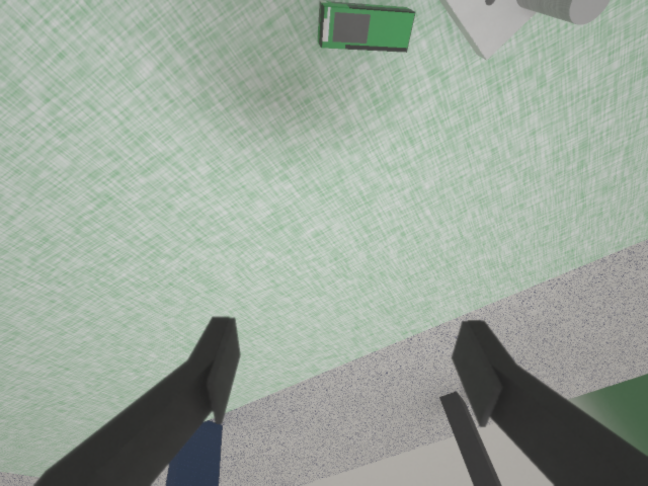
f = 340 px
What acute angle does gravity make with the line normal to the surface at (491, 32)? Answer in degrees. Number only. 0
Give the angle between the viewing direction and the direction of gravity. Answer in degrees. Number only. 43
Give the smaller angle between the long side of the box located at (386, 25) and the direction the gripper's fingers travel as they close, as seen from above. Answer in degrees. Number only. 3
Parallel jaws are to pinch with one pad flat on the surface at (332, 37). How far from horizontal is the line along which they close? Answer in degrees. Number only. 90
